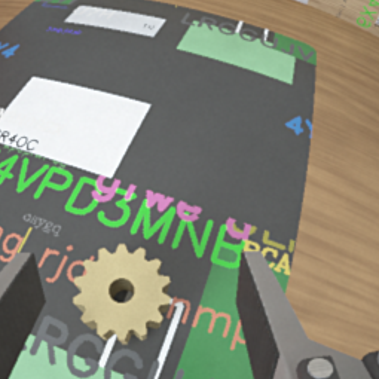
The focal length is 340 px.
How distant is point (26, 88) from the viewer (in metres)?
0.22

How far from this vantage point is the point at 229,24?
294 millimetres

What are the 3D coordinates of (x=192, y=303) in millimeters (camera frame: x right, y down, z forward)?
(2, 57, 161)

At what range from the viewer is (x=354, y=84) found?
27.4 centimetres

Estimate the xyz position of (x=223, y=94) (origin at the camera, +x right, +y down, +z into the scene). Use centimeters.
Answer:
(2.5, -7.0, 23.9)

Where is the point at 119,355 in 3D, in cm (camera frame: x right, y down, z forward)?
(-3.2, 7.8, 14.3)

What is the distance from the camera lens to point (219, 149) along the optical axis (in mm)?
212

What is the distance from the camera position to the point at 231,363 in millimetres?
147

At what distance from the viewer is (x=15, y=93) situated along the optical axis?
8.72 inches

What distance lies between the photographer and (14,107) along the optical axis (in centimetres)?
21.4

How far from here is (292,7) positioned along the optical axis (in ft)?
1.10

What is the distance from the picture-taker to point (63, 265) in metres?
0.16
